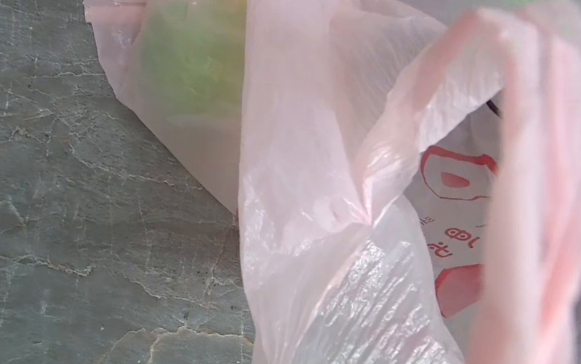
**Could you estimate how far point (189, 228) is from the camera?**
24.2 cm

**Camera-wise, point (204, 187) or point (109, 337), which is closer?**
point (109, 337)

**depth of point (176, 159)**
25.1 cm

**the depth at point (84, 90)?**
23.7 cm

**Along the viewing direction, how far away is point (155, 311)?**
21.8 cm

**What is the distance between the camera and point (148, 183)?**
23.9 cm

